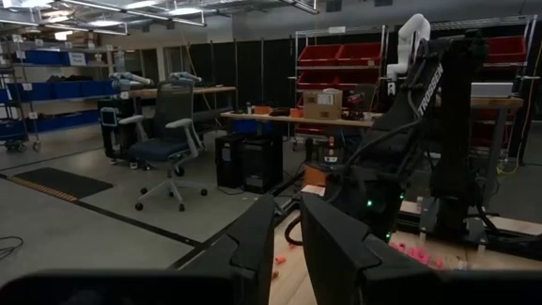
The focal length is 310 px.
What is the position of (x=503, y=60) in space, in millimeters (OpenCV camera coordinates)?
(2332, -921, 3087)

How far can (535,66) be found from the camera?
309.3 cm

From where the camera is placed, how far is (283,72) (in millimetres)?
4825

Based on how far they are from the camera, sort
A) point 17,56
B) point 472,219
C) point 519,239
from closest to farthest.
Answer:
point 519,239, point 472,219, point 17,56

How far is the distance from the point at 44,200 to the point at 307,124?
269.1 cm

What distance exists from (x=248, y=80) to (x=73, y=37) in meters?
3.441

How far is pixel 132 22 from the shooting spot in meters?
5.683

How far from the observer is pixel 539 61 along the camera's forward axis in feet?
10.155

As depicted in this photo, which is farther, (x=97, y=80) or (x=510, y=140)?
(x=97, y=80)

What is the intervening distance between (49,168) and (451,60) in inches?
183.48

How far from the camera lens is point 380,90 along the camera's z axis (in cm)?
297.4

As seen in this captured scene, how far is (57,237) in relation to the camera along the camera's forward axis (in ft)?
7.350

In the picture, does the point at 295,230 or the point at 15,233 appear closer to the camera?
the point at 295,230

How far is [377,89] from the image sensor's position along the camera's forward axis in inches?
117.63

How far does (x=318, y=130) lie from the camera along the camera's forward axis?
3237mm

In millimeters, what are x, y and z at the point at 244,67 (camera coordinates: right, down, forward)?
(-445, -1426, 5118)

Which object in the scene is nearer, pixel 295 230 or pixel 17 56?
pixel 295 230

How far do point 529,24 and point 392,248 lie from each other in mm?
4232

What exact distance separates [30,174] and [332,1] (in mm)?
5026

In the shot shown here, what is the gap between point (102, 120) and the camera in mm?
3546

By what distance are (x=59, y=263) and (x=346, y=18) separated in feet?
16.199

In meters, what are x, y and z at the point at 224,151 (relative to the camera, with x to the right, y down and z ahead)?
(-0.496, -0.015, 3.263)

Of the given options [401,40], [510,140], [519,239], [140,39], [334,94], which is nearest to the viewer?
[519,239]
